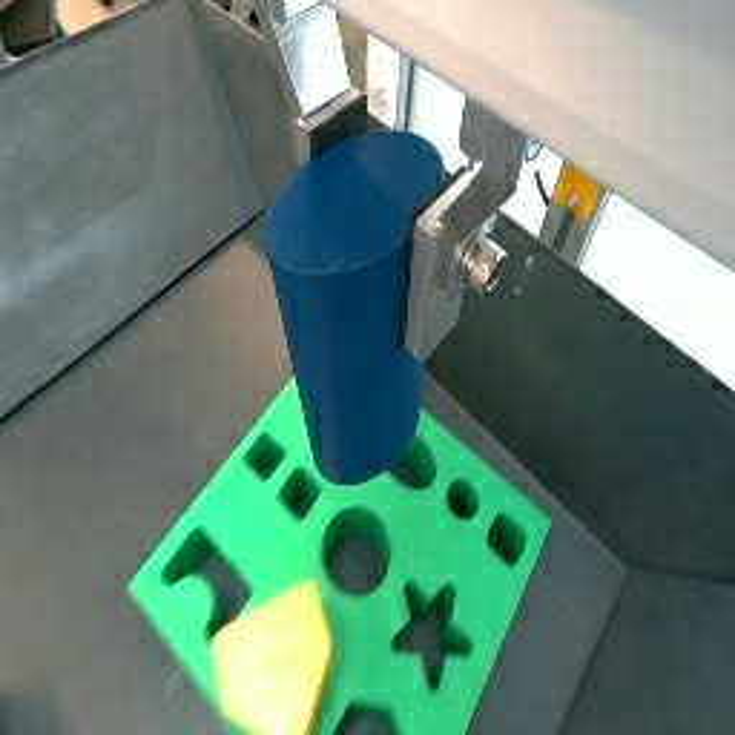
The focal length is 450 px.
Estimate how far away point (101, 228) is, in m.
0.477
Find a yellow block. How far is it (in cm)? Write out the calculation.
Location: (271, 664)
Edges: (216, 675), (331, 652)
Size in pixels = sqrt((331 - 216)**2 + (675 - 652)**2) = 117 px
Real size ~ 6.7 cm
Depth = focal length * real size / size in pixels = 450 * 6.7 / 117 = 25.8 cm
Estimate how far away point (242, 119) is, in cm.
54.4
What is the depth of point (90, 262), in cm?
47.1
